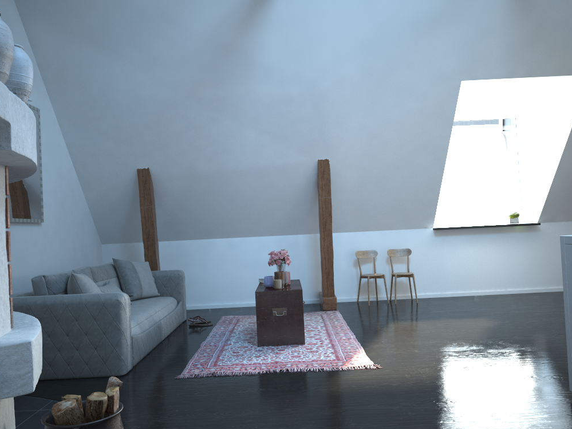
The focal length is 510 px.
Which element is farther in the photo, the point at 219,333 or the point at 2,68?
the point at 219,333

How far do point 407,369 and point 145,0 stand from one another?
13.6 ft

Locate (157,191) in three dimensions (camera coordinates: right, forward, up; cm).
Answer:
(-164, 645, 30)

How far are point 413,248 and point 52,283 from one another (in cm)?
464

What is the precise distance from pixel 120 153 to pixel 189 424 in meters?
4.09

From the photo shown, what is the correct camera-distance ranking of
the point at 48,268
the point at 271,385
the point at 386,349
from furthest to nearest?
1. the point at 48,268
2. the point at 386,349
3. the point at 271,385

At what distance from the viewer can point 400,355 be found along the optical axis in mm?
3979

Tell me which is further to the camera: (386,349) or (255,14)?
(255,14)

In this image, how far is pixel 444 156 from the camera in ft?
20.5

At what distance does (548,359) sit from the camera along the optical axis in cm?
368

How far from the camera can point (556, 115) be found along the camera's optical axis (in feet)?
21.0

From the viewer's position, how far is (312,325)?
539 cm

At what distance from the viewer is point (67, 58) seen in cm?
534

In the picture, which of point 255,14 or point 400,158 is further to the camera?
point 400,158

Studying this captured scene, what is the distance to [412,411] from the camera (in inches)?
110

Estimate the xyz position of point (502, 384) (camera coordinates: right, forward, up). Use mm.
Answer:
(1357, 3182, -1063)

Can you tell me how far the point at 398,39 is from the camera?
5.32 meters

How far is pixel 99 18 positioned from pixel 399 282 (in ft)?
16.0

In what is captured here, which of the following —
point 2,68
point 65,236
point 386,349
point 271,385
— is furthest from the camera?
point 65,236

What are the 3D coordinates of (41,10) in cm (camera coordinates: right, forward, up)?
(-242, 503, 202)

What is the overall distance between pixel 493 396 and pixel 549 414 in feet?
1.15

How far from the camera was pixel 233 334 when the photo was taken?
5130 mm

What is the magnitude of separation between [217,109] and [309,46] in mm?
1247
